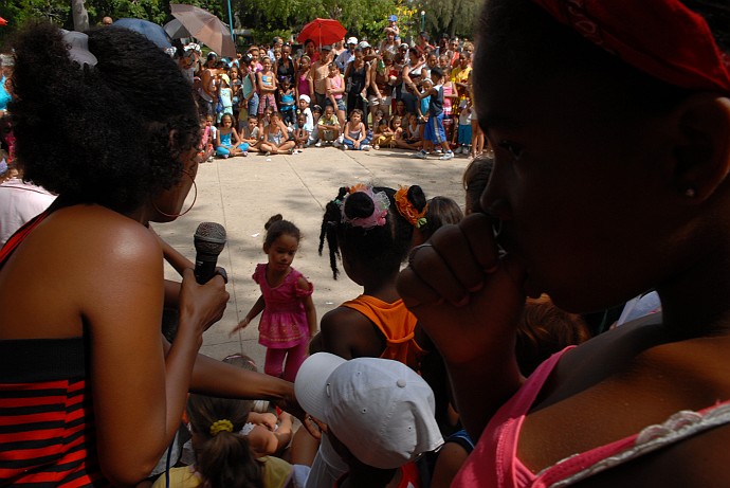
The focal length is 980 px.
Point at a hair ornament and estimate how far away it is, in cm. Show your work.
Location: (377, 211)
Endpoints: (340, 206), (387, 209)
Size in the image = √((387 − 340)² + (209 − 206)²) = 47 px
Actual size ≈ 10.0 cm
Distance = focal length × actual size / size in the image = 980 × 10.0 / 47 = 208.5 cm
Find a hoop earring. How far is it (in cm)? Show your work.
Location: (192, 204)
Endpoints: (165, 216), (196, 184)
Size in the image = √((196 − 165)² + (216 − 184)²) = 45 px
Actual size ≈ 6.9 cm
Distance = focal length × actual size / size in the image = 980 × 6.9 / 45 = 150.3 cm
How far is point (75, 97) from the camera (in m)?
1.352
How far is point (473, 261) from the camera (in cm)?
108.3
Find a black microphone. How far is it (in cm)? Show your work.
Location: (207, 250)
Endpoints: (201, 284), (212, 222)
Size in the image = √((212 − 201)² + (284 − 222)²) = 63 px
Actual size ≈ 9.9 cm
Distance = focal length × actual size / size in the image = 980 × 9.9 / 63 = 154.0 cm
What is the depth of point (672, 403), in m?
0.959
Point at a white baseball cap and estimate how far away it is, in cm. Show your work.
Location: (370, 407)
Endpoints: (299, 368), (440, 445)
Size in the image = √((440 − 299)² + (445 − 368)²) = 161 px
Actual size ≈ 24.7 cm
Distance = focal length × actual size / size in the image = 980 × 24.7 / 161 = 150.3 cm
